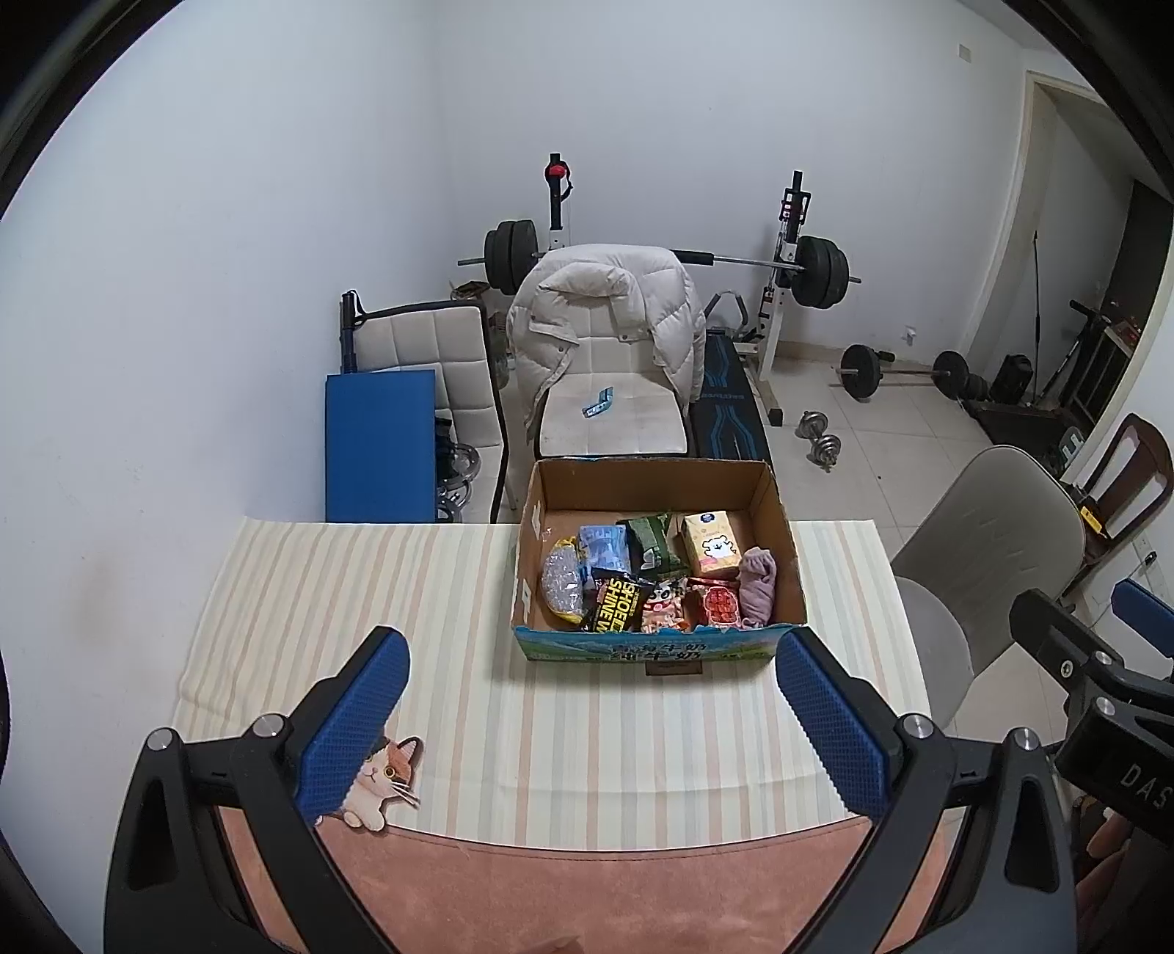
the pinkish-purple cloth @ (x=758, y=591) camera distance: 21 inches
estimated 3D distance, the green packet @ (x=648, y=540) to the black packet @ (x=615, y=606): 4 inches
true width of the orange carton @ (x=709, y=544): 3 inches
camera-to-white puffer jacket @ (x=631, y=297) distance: 49 inches
